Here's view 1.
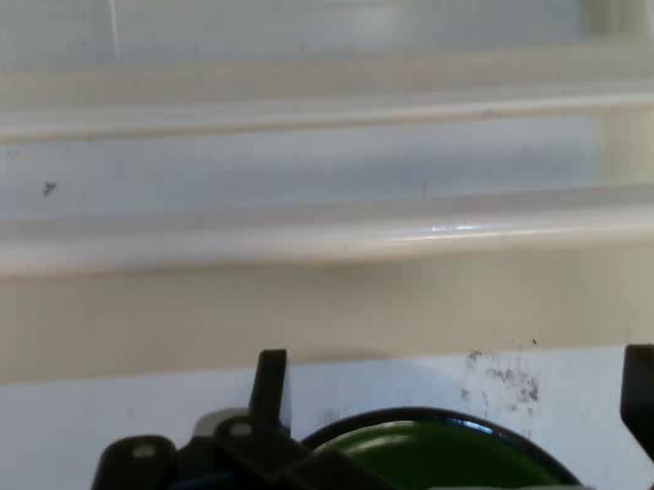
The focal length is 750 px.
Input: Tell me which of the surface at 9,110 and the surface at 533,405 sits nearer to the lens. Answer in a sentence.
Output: The surface at 9,110 sits closer.
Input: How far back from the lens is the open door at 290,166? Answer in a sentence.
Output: Its depth is about 0.401 meters.
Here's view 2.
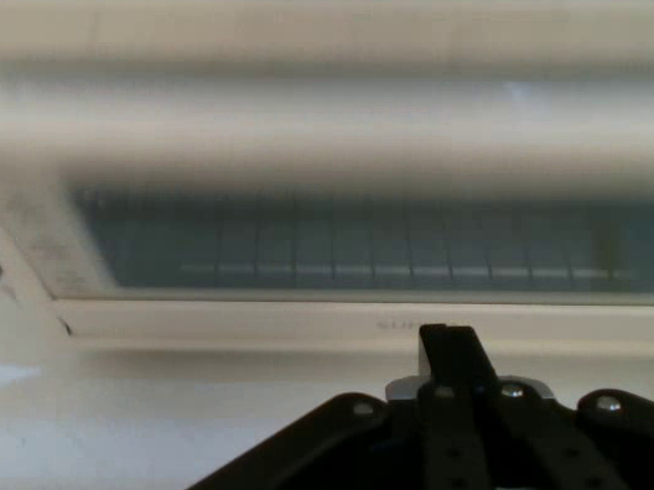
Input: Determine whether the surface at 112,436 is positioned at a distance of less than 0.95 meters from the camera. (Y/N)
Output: Y.
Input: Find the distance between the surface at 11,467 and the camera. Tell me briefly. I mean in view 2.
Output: Looks like 0.433 meters.
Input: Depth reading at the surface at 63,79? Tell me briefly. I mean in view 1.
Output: Roughly 0.230 meters.
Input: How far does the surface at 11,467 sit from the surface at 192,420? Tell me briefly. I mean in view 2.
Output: Around 0.104 meters.
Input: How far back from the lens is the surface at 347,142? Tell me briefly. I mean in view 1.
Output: Maybe 0.406 meters.
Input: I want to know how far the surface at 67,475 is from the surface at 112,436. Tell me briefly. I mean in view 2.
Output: Roughly 0.032 meters.
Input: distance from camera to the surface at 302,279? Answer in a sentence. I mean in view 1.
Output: I'd say 0.377 meters.
